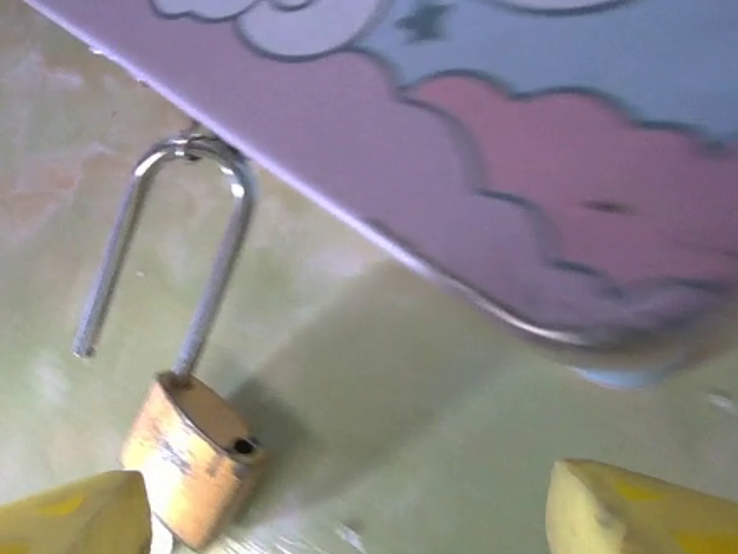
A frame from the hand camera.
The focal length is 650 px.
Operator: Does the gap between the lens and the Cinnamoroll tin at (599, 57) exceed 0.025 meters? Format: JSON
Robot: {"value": true}
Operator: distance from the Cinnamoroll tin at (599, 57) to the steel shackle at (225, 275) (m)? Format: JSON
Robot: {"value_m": 0.117}
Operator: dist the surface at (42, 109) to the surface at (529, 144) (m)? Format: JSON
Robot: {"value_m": 0.193}
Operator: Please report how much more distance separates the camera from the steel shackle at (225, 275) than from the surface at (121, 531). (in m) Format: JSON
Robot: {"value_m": 0.076}
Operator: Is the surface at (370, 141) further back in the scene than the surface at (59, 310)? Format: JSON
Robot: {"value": false}
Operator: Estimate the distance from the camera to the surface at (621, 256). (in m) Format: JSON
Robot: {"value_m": 0.055}
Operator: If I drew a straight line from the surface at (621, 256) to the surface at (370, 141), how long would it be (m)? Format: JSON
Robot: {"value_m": 0.027}
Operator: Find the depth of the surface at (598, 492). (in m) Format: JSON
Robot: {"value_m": 0.081}
